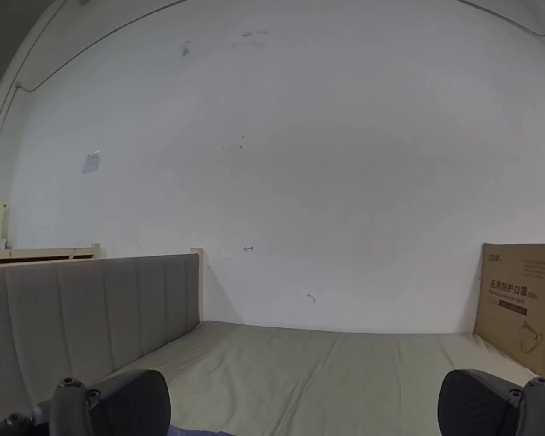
Operator: Based on this photo, what's the distance between the surface at <499, 307> and the surface at <447, 329>?
Robot: 0.310 meters or so.
Operator: Relative to the camera, is the surface at <499, 307> farther off than the surface at <497, 152>?
Robot: no
Operator: Range to the surface at <347, 157>?
Robot: Somewhere near 1.174 meters.
Operator: Compared to the surface at <318, 385>, how much farther from the lens is the surface at <379, 149>?
Robot: Depth difference is 0.566 meters.
Operator: What's the depth to the surface at <447, 329>?
Robot: The surface at <447, 329> sits about 0.943 meters away.
Operator: Give the depth of the surface at <423, 286> relative to the camera.
Robot: Estimated at 1.012 meters.
